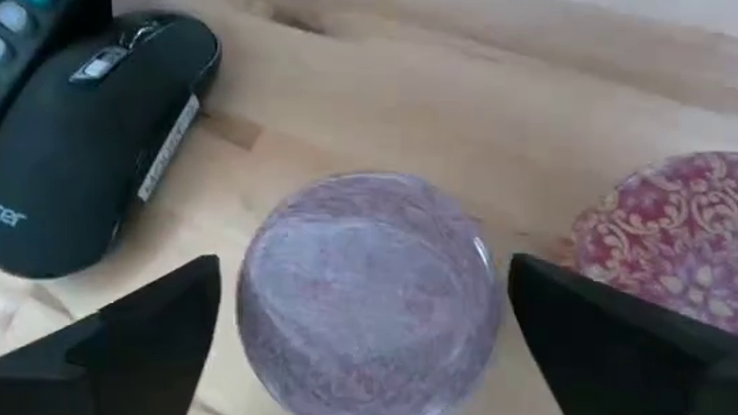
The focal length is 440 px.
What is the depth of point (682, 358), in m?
0.061
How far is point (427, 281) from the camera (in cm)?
9.6
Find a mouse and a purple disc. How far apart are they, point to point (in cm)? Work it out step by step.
Mouse: at (86, 131), depth ≈ 15.1 cm
Purple disc: at (364, 294), depth ≈ 9.7 cm
Difference across the image ≈ 10.1 cm
Depth difference = 15.1 - 9.7 = 5.4 cm
Straight-line distance = √(difference across the image² + depth difference²) = √(10.1² + 5.4²) = 11.5 cm
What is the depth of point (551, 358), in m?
0.090
